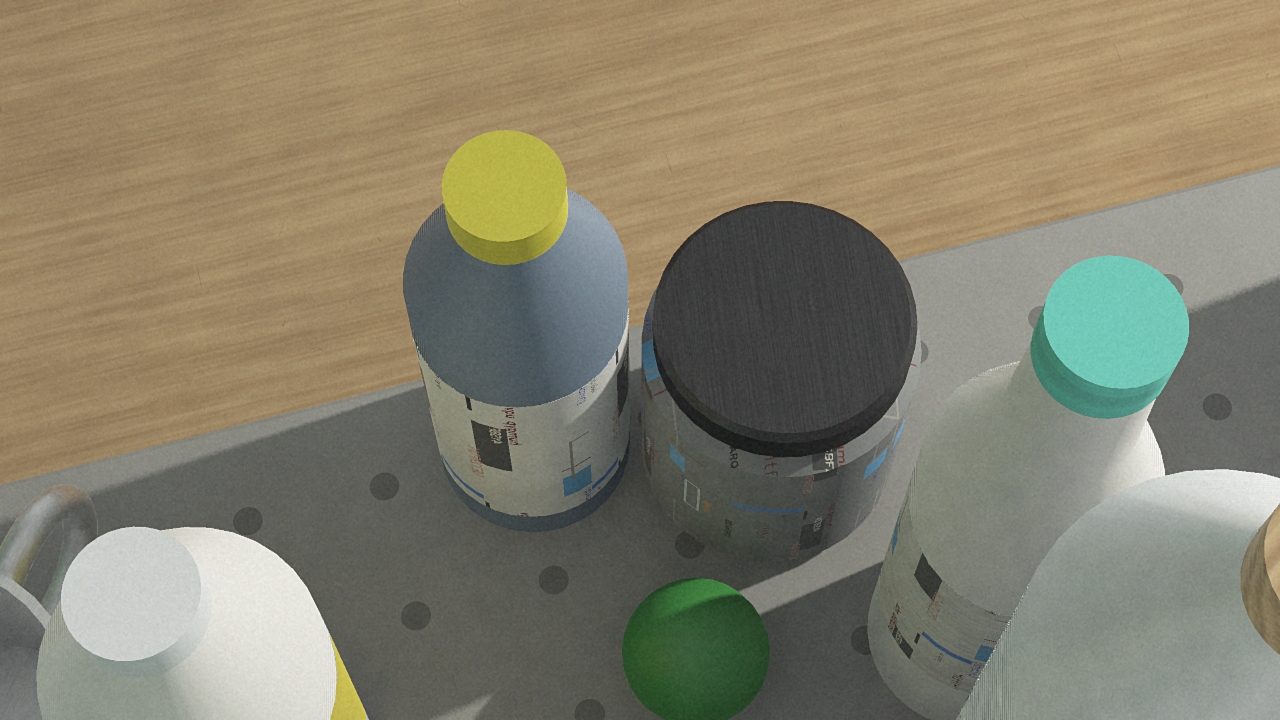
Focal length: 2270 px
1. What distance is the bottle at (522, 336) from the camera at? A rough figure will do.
0.57 meters
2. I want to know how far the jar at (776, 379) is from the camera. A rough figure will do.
0.60 meters
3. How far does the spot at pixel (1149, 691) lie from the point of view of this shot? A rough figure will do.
0.40 meters
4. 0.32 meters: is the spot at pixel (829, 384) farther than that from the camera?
Yes
